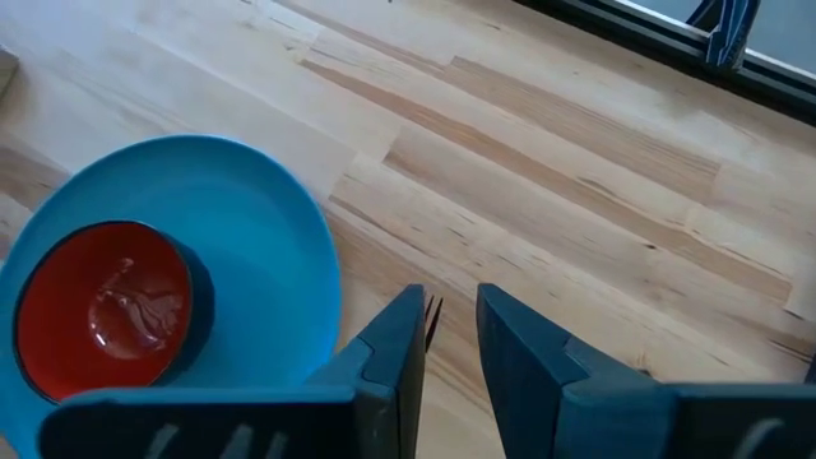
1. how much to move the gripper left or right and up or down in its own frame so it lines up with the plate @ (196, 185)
Left: 7.7 in and down: 1.2 in.
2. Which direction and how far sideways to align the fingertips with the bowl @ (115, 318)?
Left: 9.1 in.
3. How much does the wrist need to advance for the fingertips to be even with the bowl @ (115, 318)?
About 6.5 in.
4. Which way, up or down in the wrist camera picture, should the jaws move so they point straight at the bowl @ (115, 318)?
Down.
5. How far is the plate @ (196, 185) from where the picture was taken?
About 13.8 in.
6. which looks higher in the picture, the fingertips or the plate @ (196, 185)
The plate @ (196, 185).
